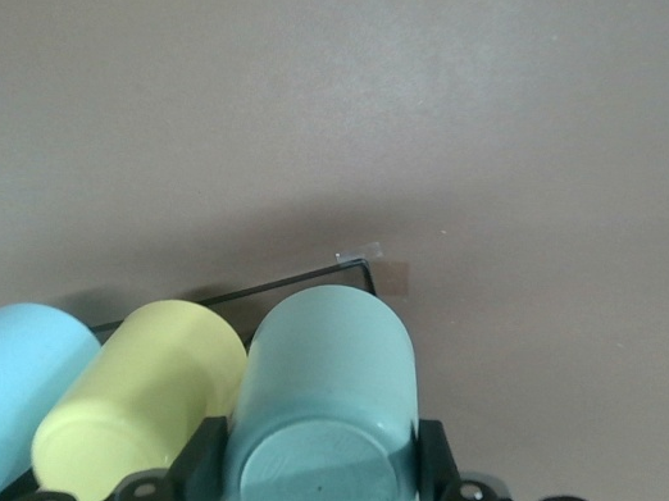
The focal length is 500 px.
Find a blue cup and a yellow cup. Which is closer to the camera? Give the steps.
Blue cup: at (319, 465), depth ≈ 13.6 cm
Yellow cup: at (168, 370), depth ≈ 21.4 cm
Compare the depths: 13.6 < 21.4
Answer: blue cup
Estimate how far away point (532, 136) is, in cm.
31.6
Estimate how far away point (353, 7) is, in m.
0.299
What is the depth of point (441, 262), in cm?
33.5
